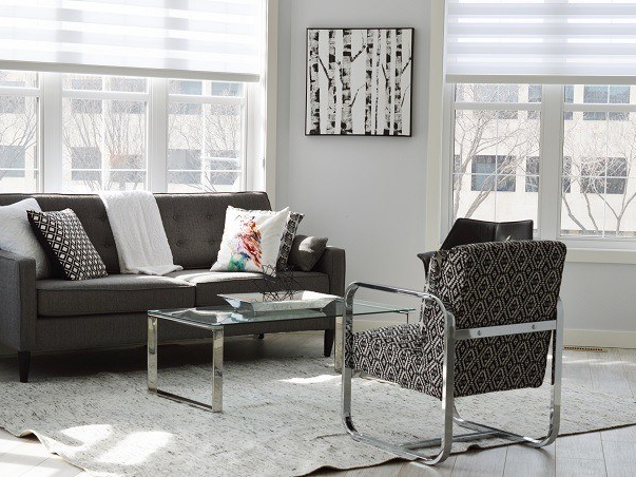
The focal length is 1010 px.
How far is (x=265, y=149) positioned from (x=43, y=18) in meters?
1.59

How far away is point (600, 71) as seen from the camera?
253 inches

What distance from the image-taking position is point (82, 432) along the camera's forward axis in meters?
4.04

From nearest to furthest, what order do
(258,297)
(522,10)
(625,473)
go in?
(625,473), (258,297), (522,10)

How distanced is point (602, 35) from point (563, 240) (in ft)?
4.33

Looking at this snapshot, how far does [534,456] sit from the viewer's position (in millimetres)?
3919

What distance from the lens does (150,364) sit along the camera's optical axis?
480 cm

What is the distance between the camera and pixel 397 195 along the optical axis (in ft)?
21.6

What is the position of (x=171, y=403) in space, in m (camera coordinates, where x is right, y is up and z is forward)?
(-0.66, -0.75, 4.58)

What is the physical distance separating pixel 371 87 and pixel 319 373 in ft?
6.82

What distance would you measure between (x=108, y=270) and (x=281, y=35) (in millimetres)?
1962

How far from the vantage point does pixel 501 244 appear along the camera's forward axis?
3629 mm

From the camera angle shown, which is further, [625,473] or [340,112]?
[340,112]

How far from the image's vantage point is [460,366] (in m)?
3.69

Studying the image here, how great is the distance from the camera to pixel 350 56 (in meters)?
6.54

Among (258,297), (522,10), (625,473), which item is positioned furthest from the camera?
(522,10)

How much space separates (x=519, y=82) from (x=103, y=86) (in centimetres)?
263

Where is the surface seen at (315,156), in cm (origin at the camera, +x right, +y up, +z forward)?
(-1, 53, 663)

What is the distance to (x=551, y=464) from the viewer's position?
12.5ft

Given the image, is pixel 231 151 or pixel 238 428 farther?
pixel 231 151

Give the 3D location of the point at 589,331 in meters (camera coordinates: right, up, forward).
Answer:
(1.72, -0.59, 6.44)

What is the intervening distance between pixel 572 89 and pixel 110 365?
340 centimetres
